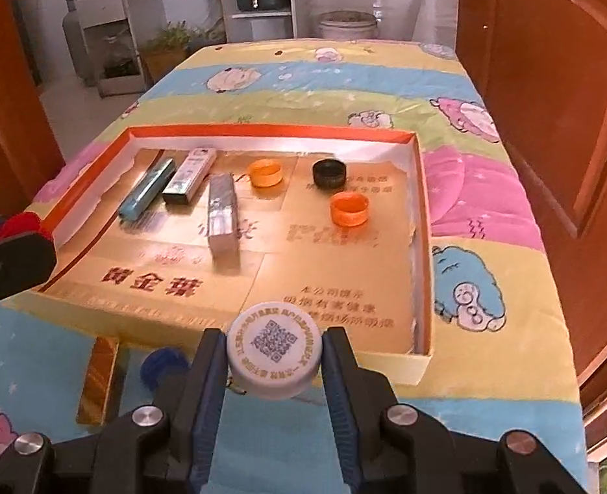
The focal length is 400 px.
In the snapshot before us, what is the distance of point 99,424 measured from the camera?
0.601ft

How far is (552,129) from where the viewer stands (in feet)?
2.095

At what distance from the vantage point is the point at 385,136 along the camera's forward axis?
353mm

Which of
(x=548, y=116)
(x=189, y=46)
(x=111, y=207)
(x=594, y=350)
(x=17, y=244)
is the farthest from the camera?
(x=189, y=46)

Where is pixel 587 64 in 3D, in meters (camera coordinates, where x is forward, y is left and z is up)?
(0.487, -0.481, 0.296)

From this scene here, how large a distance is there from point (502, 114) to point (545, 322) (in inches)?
30.02

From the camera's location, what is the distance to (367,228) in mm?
300

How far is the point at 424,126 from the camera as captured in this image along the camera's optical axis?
409 mm

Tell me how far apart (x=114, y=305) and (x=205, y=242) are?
0.089m

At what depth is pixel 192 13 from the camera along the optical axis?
1806mm

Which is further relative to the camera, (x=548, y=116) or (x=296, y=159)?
(x=548, y=116)

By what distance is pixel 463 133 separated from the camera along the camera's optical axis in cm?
40.5

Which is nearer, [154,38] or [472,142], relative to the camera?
[472,142]

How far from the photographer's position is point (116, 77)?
6.263ft

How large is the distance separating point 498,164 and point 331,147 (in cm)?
17.2

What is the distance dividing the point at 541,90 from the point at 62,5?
2783 mm

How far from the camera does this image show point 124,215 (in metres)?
0.319

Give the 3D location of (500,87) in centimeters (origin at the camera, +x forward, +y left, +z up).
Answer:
(81.2, -47.5, 37.3)

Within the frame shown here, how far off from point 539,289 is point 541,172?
58.5cm

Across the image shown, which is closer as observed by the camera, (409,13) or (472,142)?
(472,142)

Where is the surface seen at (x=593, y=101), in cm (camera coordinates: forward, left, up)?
(49.9, -48.8, 23.5)

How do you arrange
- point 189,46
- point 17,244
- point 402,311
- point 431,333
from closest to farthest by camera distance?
point 17,244 < point 431,333 < point 402,311 < point 189,46

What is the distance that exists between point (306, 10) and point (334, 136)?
1.673m
